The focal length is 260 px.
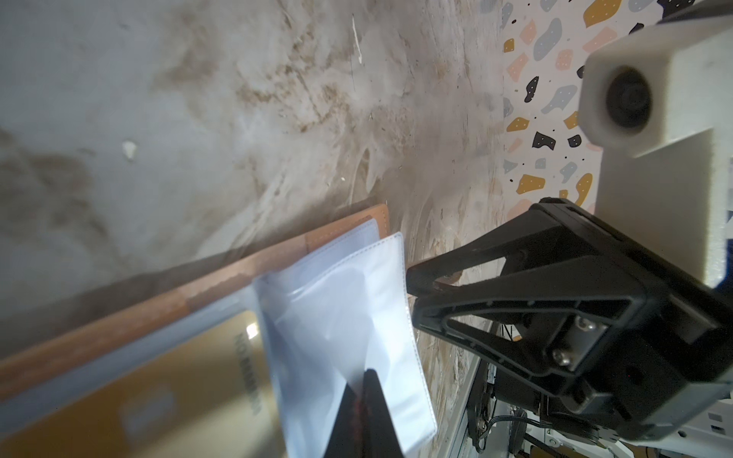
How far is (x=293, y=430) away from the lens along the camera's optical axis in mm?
90

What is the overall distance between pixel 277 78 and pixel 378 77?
0.072 meters

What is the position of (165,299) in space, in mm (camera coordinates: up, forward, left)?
(-14, 63, 48)

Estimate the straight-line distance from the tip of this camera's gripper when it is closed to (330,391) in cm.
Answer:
1.3

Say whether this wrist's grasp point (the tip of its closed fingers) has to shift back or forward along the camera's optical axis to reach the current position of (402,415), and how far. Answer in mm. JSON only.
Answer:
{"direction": "forward", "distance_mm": 25}

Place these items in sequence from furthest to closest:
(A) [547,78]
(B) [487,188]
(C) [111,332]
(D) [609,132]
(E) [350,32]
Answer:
(A) [547,78] → (B) [487,188] → (E) [350,32] → (D) [609,132] → (C) [111,332]

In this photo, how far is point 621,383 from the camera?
0.351 ft

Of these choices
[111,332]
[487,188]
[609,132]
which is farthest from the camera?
[487,188]

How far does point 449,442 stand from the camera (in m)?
0.266

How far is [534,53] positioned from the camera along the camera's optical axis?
512 mm

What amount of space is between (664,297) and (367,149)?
5.24 inches

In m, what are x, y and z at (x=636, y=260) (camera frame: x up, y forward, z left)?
(-0.009, 0.112, -0.120)

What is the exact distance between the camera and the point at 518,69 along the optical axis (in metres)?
0.532

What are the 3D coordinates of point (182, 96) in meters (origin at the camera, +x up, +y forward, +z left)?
(0.035, 0.068, 0.047)

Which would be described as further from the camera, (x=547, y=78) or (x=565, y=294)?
(x=547, y=78)

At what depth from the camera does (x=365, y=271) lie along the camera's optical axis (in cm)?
11.0

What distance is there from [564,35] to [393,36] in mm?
545

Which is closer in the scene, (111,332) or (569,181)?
(111,332)

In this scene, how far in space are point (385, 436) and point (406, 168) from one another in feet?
0.468

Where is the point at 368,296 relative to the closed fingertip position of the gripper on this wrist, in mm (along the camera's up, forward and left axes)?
(27, 16, -3)

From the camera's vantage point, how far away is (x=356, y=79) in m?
0.126

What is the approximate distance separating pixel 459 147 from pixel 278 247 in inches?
9.64

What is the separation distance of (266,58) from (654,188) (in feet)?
0.493

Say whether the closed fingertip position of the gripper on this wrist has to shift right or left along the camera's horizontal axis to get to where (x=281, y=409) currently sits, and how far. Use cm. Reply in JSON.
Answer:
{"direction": "left", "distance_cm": 2.6}

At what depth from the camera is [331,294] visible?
10.0 cm

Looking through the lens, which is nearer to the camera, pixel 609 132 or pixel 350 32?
pixel 609 132

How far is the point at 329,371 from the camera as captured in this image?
3.84 inches
